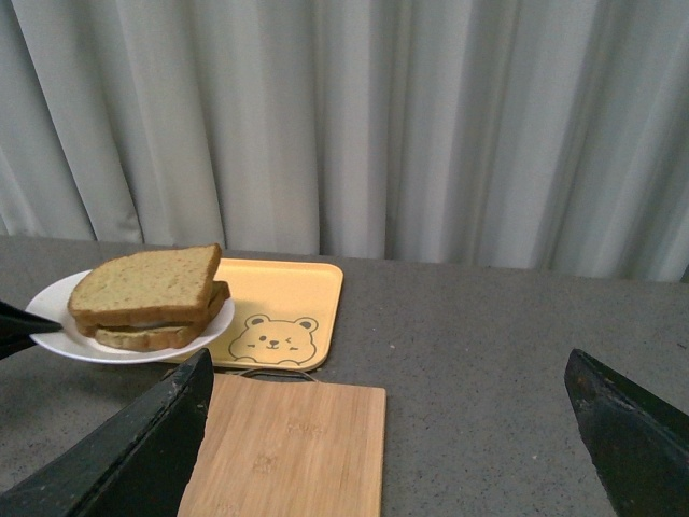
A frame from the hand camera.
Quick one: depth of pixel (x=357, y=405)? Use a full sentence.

The estimated depth of pixel (x=357, y=405) from the camera is 43 cm.

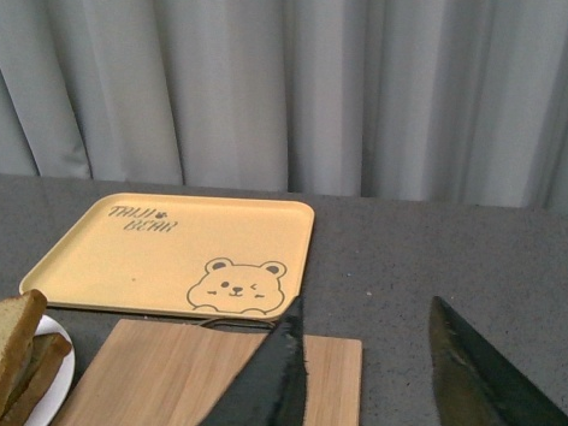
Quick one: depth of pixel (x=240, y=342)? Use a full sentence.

The estimated depth of pixel (x=240, y=342) from the camera is 45 cm.

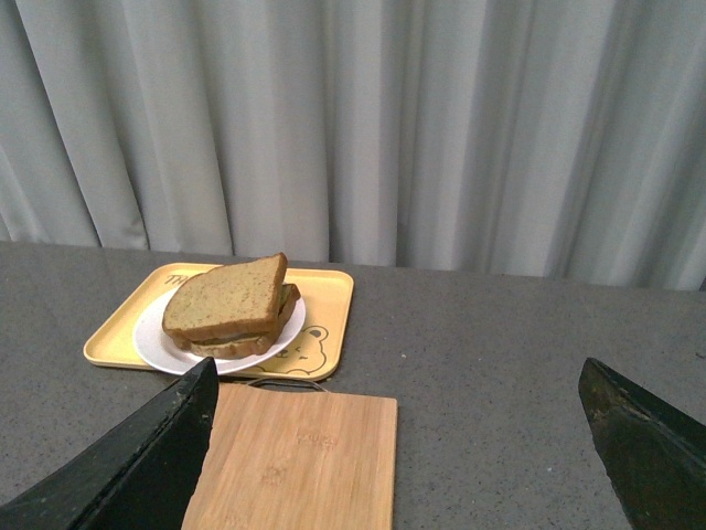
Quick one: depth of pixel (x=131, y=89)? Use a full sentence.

The estimated depth of pixel (x=131, y=89) from the camera is 62 cm.

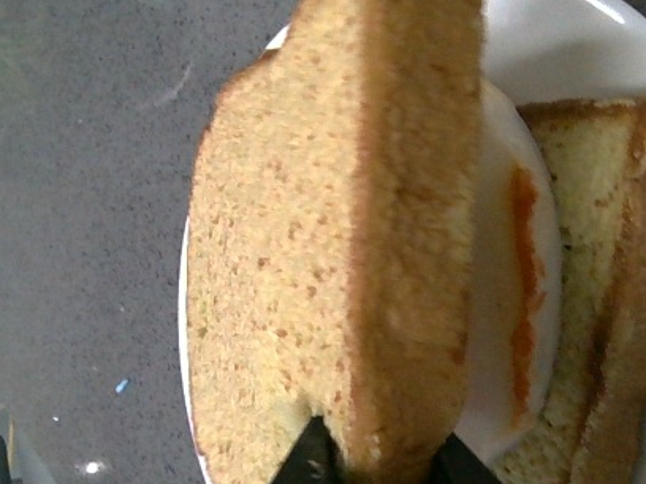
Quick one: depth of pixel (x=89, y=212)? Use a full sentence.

The estimated depth of pixel (x=89, y=212) from the camera is 44 cm.

